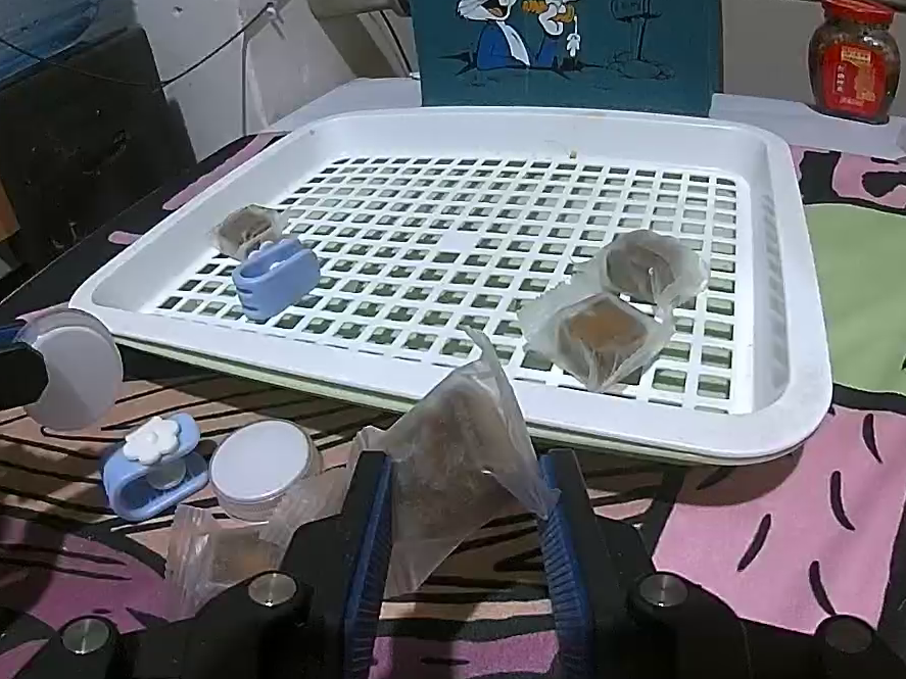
Which is nearer to the camera, would you say: the blue clip seen at <278, 275> or the tray seen at <436, 220>?
a. the tray b. the blue clip
b
Does the blue clip seen at <278, 275> surpass 1.6 cm in width?
a. No b. Yes
b
the depth at the red-lidded jar seen at <851, 49>?
a. 40.4 cm b. 75.3 cm
a
